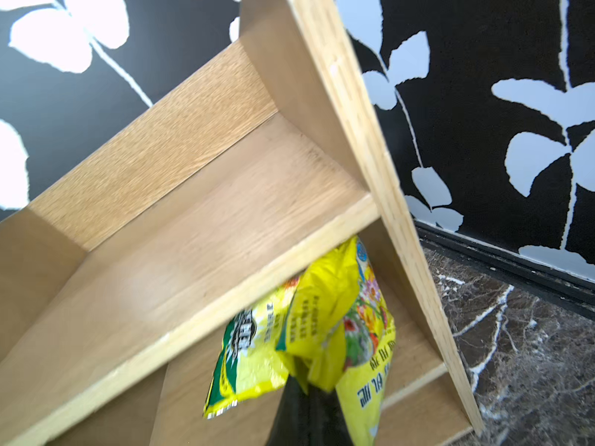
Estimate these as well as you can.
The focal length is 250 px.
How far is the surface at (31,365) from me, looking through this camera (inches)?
6.9in
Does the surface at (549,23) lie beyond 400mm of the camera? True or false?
false
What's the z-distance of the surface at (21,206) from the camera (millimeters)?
343mm
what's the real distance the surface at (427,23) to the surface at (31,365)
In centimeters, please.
47.6cm
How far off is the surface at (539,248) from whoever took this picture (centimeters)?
36.3cm
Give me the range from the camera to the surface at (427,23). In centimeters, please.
29.8cm
